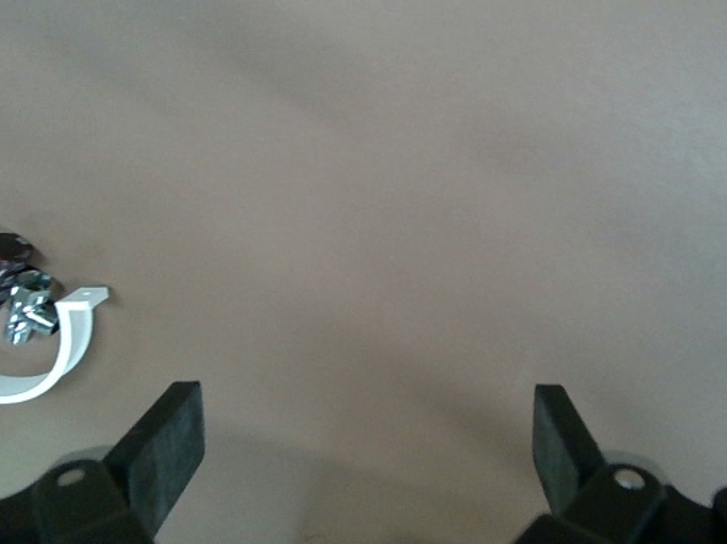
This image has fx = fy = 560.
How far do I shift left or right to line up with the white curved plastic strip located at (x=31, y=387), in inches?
Left: 11.1 inches
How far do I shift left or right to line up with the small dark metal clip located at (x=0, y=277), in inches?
Left: 10.9 inches
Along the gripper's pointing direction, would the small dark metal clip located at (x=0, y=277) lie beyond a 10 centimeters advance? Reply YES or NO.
YES
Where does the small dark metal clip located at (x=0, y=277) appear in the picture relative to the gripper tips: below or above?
Above
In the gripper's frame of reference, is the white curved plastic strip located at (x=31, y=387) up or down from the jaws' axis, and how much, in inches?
Down: 4.2 inches
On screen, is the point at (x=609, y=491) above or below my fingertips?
Below
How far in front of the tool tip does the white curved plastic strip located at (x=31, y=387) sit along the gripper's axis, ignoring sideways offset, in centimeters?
26.2 centimeters
